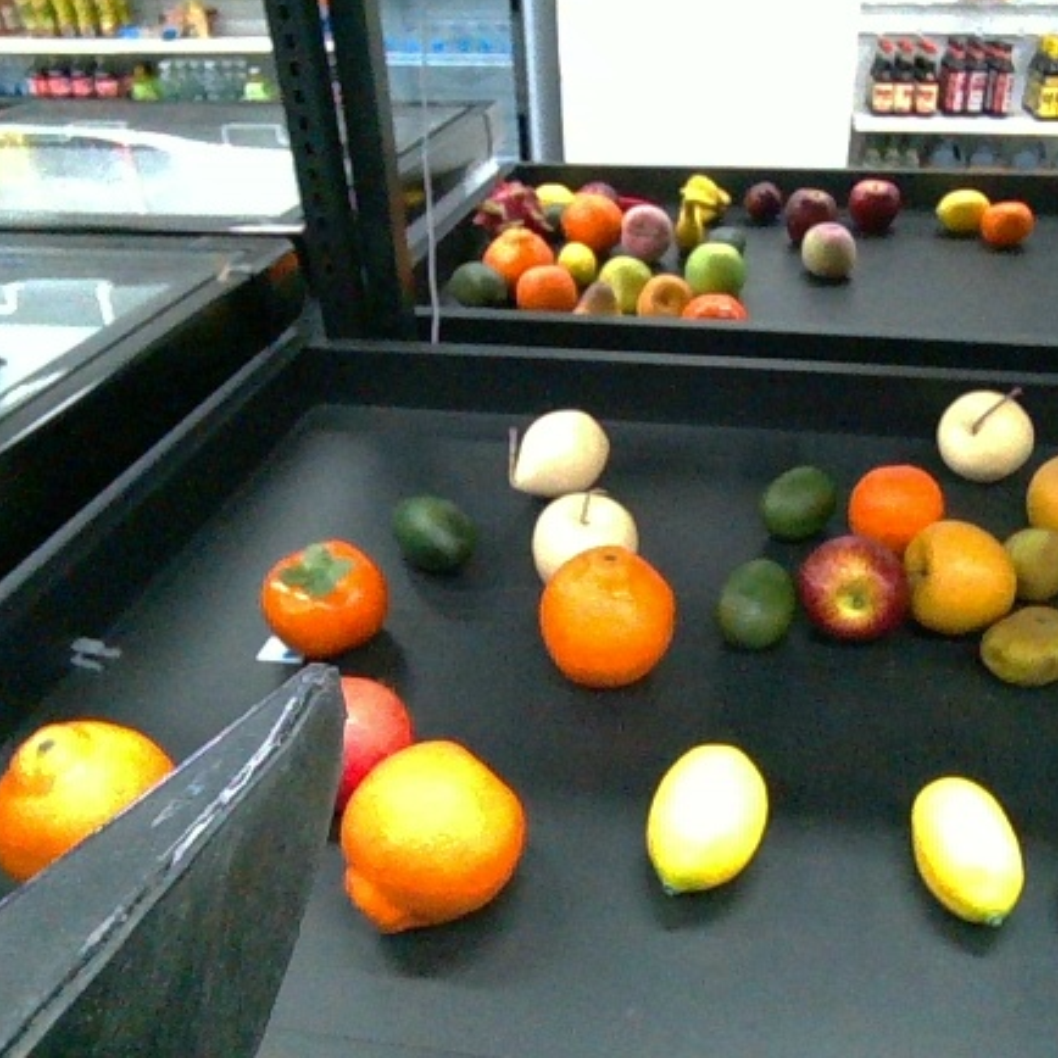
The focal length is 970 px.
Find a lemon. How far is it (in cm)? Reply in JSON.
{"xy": [961, 832], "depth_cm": 55.2}
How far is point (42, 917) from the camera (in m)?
0.066
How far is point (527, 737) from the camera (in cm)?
67.0
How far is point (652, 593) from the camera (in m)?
0.690
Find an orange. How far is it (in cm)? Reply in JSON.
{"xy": [432, 820], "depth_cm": 51.4}
